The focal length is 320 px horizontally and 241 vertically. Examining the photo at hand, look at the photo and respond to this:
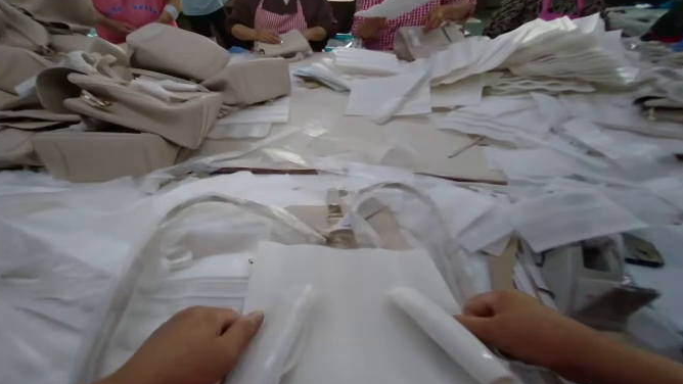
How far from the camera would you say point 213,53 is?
0.882m

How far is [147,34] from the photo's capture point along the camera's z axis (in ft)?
2.591

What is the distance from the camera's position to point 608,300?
40.0 cm

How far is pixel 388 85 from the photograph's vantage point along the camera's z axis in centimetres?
94.3

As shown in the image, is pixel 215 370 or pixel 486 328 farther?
pixel 486 328

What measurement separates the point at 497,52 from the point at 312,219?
0.823m

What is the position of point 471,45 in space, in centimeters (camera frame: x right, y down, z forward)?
(38.9, -58.7, 94.4)

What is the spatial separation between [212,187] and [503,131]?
701 mm

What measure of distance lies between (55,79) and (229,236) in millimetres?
515

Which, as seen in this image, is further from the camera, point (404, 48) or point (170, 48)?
point (404, 48)

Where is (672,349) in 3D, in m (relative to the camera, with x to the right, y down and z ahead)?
(0.355, 0.223, 0.408)

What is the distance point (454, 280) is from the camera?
0.457 meters

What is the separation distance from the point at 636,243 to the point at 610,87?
2.122ft

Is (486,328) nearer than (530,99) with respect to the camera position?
Yes

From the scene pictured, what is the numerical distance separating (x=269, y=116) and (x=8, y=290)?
27.23 inches

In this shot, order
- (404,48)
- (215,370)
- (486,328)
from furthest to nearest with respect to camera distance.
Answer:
(404,48) → (486,328) → (215,370)

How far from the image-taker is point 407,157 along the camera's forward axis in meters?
0.691

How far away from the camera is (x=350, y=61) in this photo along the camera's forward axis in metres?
1.061

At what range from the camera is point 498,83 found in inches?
36.61

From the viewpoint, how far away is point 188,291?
0.436 metres

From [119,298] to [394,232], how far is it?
38.8 cm

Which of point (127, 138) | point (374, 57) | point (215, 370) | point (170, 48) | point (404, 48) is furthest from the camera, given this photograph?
point (404, 48)

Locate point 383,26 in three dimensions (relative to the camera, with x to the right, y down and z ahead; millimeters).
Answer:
(191, -1014, 1395)
